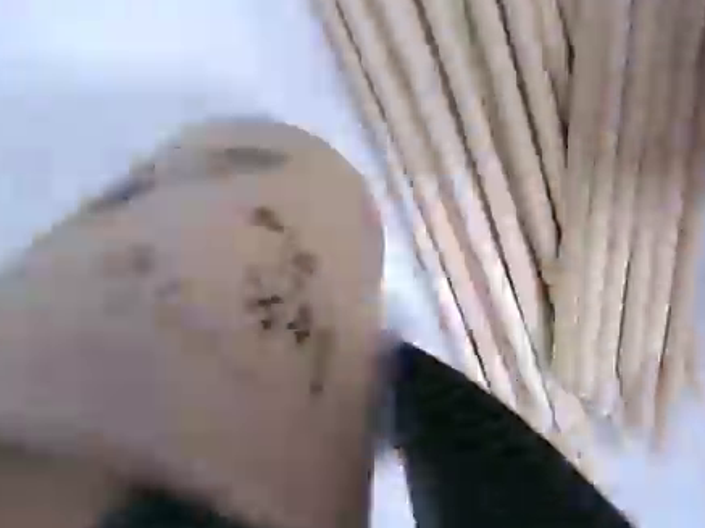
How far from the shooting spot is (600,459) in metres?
0.217

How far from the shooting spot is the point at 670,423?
0.688ft

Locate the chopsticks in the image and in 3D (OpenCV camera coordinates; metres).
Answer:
(542, 129), at (0.043, -0.030, 0.162)

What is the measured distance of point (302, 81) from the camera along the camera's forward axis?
0.515 feet

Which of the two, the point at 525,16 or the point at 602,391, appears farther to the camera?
the point at 602,391

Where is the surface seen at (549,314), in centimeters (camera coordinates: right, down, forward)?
(5.1, 1.3, 18.9)

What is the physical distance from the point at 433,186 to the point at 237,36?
54 millimetres

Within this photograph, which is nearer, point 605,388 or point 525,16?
point 525,16

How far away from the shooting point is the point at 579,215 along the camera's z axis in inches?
6.78

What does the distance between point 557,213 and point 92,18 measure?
0.366ft

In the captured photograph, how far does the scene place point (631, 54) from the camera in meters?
0.151

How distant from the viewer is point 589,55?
15.1 centimetres

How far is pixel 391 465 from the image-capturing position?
214 mm

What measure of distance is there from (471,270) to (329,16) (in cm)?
7.0

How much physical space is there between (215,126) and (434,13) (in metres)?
0.052

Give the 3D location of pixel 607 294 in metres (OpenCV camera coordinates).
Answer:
(0.064, 0.008, 0.183)

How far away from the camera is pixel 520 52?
0.496 feet
